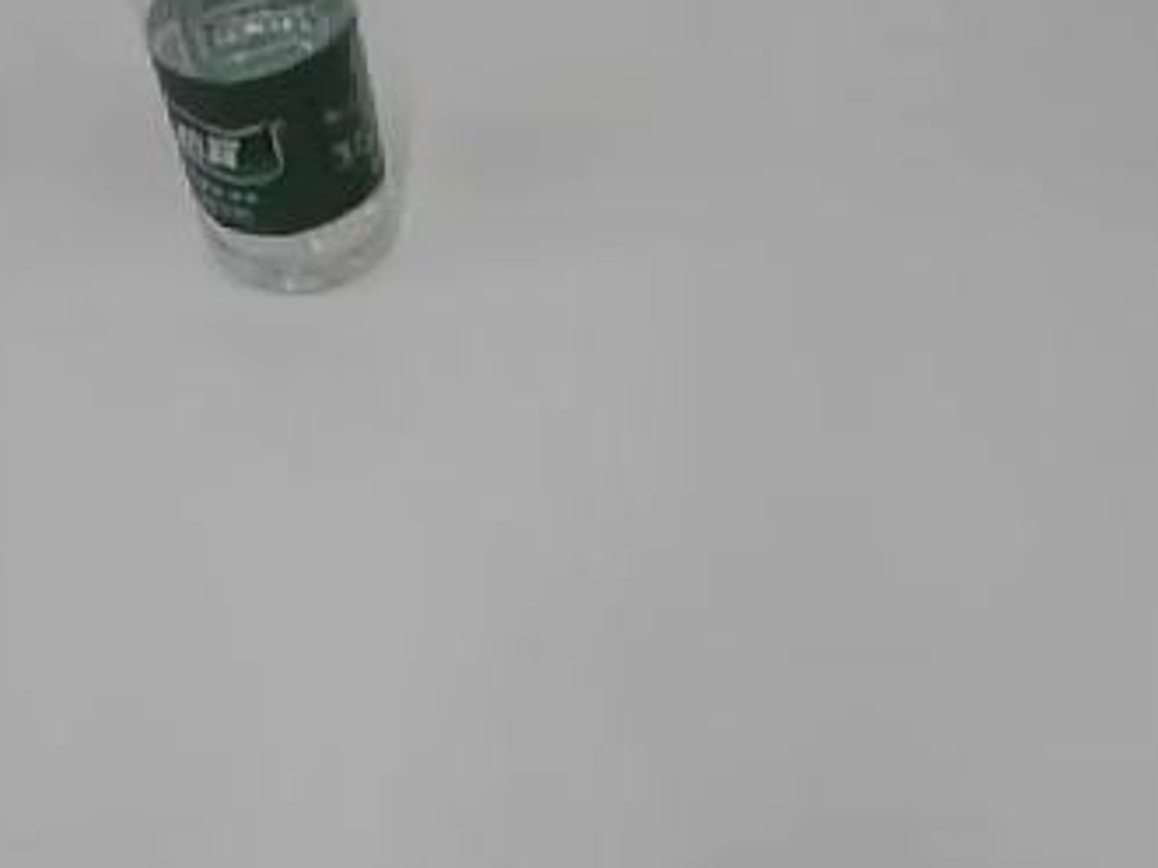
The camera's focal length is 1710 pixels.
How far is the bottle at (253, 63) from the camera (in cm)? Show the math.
True size ≈ 5.6 cm
Endpoints: (159, 83), (361, 41)
Size in the image = sqrt((361 - 159)^2 + (83 - 41)^2) = 206 px
Distance = focal length * true size / size in the image = 1710 * 5.6 / 206 = 46.5 cm
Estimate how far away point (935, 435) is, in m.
0.462
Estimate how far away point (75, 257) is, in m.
0.529
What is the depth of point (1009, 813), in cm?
39.4
